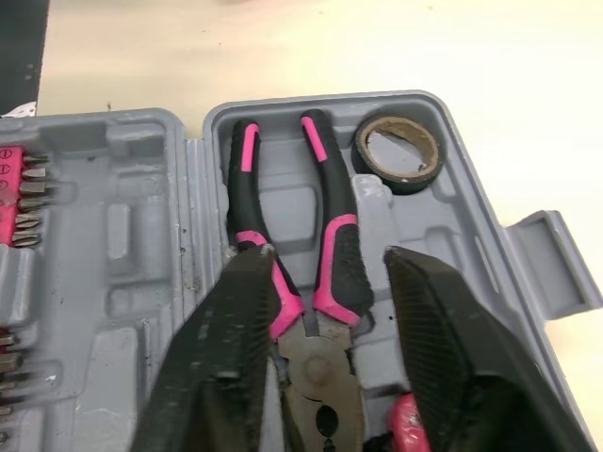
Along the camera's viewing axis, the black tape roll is 16.3 cm out.
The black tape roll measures 4.2 cm across.
